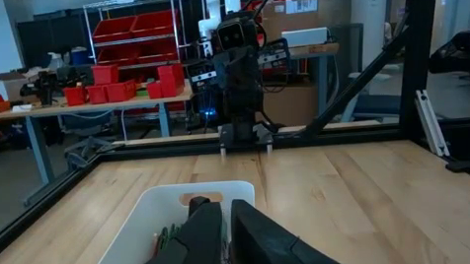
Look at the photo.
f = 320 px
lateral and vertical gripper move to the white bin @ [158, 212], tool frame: Left 3 inches, down 6 inches
